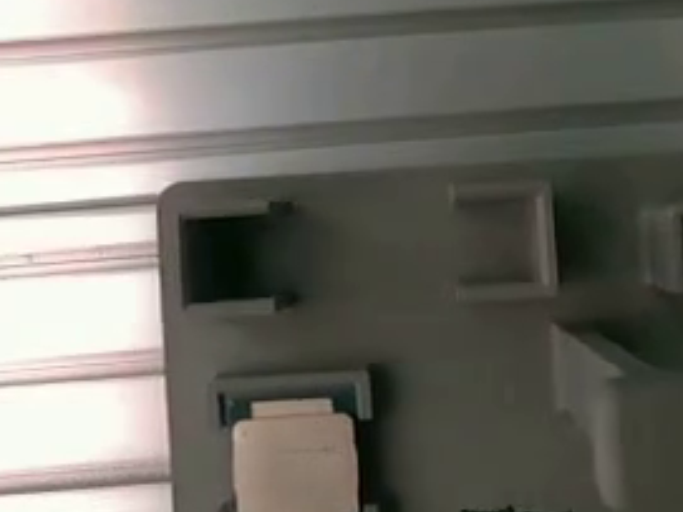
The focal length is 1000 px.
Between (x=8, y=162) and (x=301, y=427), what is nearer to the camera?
(x=301, y=427)

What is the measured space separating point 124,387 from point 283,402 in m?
0.064

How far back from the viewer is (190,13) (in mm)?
374

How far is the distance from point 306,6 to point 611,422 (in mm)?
209

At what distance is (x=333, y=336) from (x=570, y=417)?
0.091 m

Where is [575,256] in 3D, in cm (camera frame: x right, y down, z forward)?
(8.6, 0.0, 36.0)

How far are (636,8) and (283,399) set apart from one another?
0.193m

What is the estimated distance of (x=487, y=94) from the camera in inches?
14.41

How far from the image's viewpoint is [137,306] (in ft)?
1.250

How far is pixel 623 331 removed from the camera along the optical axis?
360 millimetres

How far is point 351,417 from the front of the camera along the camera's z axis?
1.172 feet

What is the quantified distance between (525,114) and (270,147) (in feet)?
0.313

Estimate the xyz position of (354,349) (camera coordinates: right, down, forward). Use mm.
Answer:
(5, 33, 368)

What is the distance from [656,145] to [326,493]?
0.569ft

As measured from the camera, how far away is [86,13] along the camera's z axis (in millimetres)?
378

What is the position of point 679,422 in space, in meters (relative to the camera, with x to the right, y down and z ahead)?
(0.077, 0.038, 0.224)

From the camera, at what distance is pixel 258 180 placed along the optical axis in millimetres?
370

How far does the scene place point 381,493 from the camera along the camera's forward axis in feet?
1.213

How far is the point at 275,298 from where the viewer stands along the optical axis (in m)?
0.336
